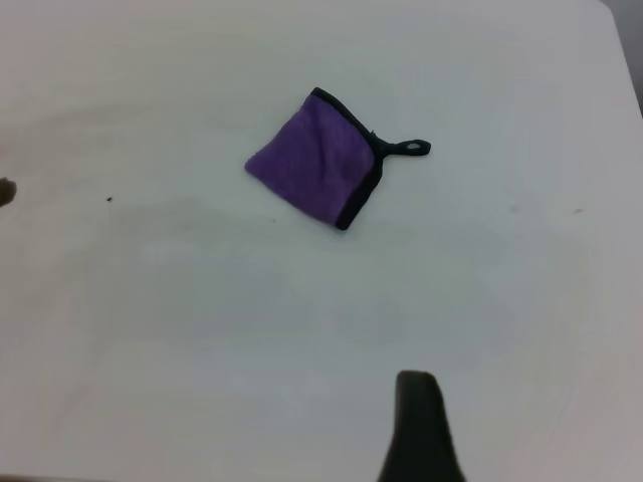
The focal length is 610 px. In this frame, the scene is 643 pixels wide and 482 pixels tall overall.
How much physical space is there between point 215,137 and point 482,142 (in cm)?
26.6

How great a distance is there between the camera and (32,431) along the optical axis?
461 mm

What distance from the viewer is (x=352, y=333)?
1.653 ft

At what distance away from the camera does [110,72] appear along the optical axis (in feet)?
2.14

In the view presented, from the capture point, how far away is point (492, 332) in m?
0.51

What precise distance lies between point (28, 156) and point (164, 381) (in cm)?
27.3

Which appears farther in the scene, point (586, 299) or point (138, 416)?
point (586, 299)

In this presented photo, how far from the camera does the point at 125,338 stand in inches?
19.65

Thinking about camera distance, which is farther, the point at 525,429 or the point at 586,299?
the point at 586,299

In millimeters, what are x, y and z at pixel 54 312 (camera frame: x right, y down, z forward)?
(-216, 55, 510)

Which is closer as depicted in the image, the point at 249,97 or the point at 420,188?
the point at 420,188

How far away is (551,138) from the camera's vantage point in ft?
2.02

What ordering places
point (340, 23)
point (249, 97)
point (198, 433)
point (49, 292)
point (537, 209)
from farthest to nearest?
1. point (340, 23)
2. point (249, 97)
3. point (537, 209)
4. point (49, 292)
5. point (198, 433)

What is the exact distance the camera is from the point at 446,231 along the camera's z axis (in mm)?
557

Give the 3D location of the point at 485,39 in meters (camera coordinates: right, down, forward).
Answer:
(0.189, -0.231, 0.688)

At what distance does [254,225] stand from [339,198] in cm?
8.1

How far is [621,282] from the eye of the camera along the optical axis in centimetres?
53.2

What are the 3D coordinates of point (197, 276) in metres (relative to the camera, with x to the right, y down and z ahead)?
(-0.103, 0.026, 0.529)

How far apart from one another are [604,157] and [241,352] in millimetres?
399

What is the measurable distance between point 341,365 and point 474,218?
0.19m

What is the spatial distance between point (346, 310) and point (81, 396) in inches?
8.59

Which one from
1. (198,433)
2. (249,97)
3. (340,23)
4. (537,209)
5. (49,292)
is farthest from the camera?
(340,23)

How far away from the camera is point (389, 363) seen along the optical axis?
49.2 centimetres
